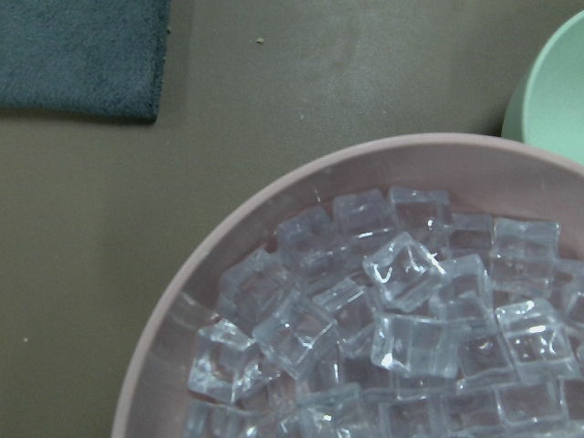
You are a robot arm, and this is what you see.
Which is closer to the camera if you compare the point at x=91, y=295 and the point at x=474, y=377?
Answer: the point at x=474, y=377
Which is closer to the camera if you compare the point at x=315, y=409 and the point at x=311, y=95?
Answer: the point at x=315, y=409
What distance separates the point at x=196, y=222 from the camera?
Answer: 224mm
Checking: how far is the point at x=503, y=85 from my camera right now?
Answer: 245mm
